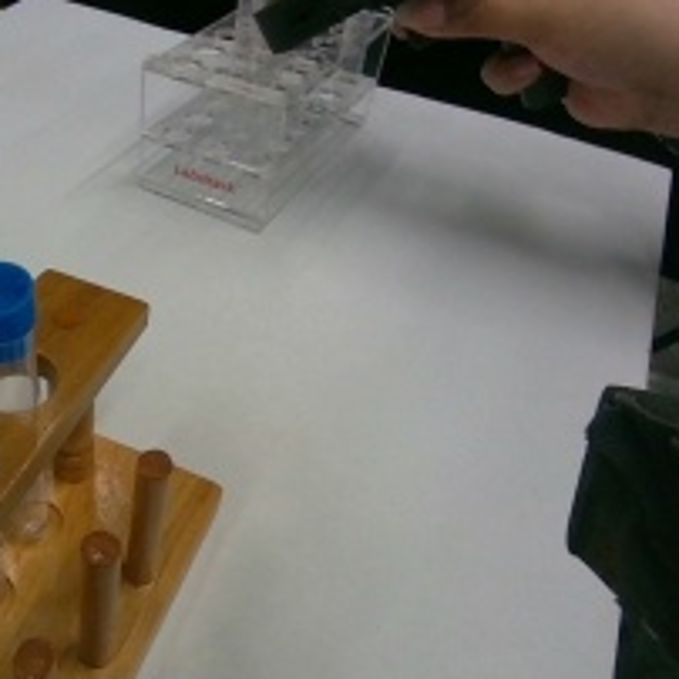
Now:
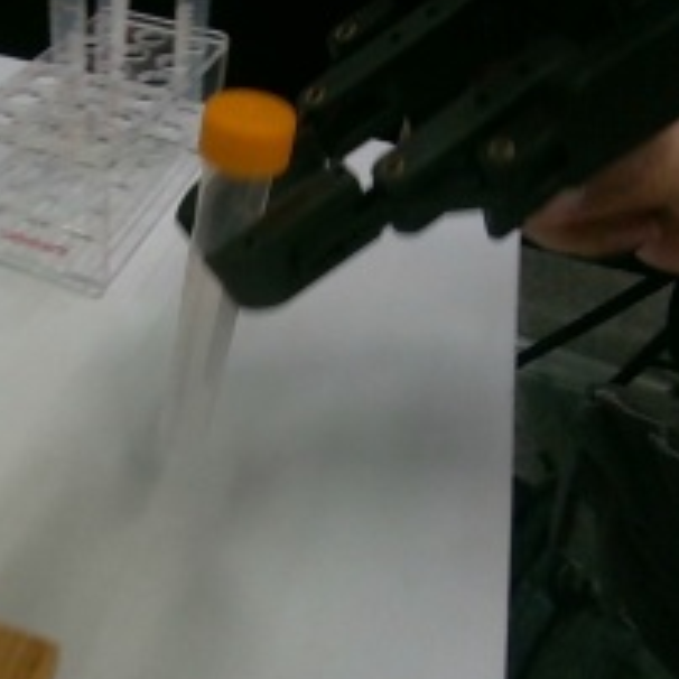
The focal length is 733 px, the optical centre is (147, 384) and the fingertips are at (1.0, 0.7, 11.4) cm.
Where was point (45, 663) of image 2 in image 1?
[211, 499]
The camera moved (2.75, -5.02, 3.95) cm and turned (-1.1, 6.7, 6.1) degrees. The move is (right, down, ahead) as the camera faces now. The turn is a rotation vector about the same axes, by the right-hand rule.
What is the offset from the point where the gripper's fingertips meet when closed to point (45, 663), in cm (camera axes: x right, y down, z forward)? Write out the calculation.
In image 1: (211, 499)
Lens distortion: small
With the camera's turn undone = (211, 499) rotated by (1.1, -6.7, -6.1) degrees = (136, 481)
Shift in y = 481 − 663 = -182 px
Pixels from centre = 481 − 384 = 97 px
Depth = (focal length × move down − pixels from centre × move ahead) / shift = (733 × (-5.02) − 97 × 3.95) / (-182) = (-3679.66 − 383.15) / (-182) = -4062.81 / (-182) = 22.3 cm
Right of the camera = (x − centre x) × depth / focal length = (45 − 147) × 22.3 / 733 = -3.1 cm
Down from the camera = (y − centre y) × depth / focal length = (663 − 384) × 22.3 / 733 = 8.5 cm
From the fingertips = (right, down, depth) − fingertips = (-3.1, 8.5, 22.3) − (1.0, 0.7, 11.4) = (-4.1, 7.8, 10.9) cm
Between the fingers? no
